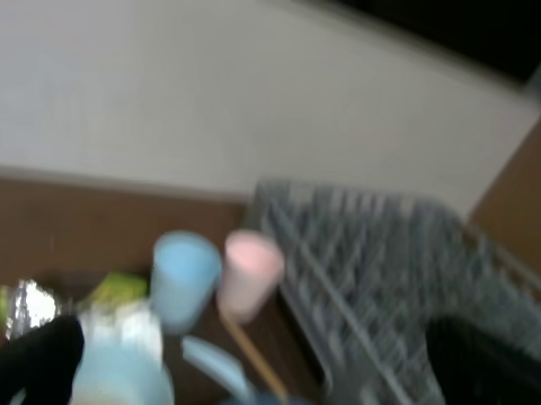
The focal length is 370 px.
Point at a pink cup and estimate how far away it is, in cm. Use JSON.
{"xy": [253, 273], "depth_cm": 41.9}
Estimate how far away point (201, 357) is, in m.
0.393
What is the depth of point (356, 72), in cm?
67.5
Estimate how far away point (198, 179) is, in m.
0.689
